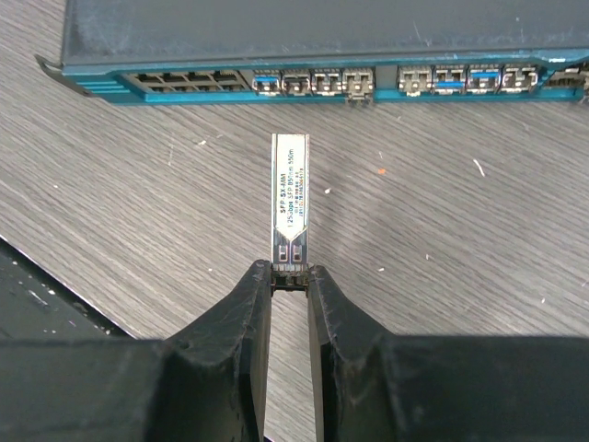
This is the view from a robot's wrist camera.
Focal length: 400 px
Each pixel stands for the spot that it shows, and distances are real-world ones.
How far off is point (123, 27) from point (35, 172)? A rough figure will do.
It's about 0.12 metres.
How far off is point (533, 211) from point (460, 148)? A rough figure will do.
It's about 0.05 metres.
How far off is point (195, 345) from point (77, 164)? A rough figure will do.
It's about 0.21 metres.
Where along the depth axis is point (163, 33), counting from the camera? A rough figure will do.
Looks like 0.19 metres.
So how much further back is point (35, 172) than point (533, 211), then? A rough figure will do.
Around 0.06 metres deeper.
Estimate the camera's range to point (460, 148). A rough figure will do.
Maybe 0.20 metres.
